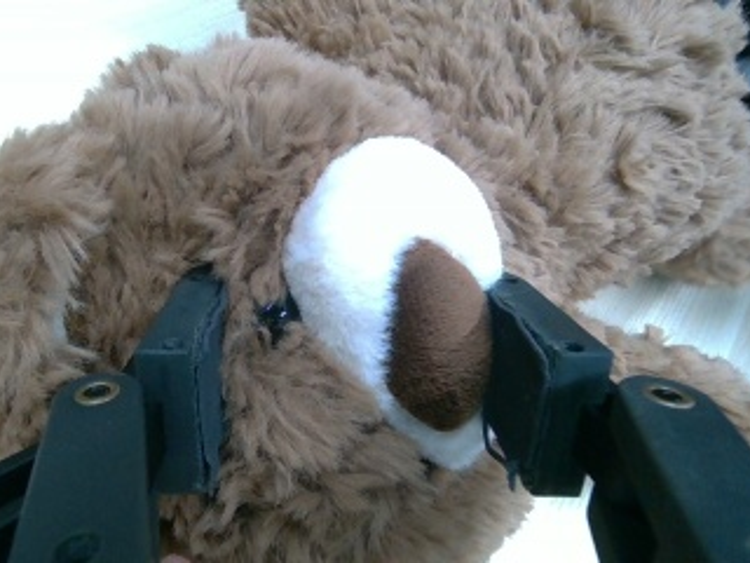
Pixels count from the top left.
Determine the length of the brown nose.
=> approx. 3.3 centimeters
Does the brown nose have a width larger than 3.2 centimeters? Yes or no?
=> no
Determine the distance from the plush near (397, 151) to the brown nose near (441, 320).
=> approx. 3.6 centimeters
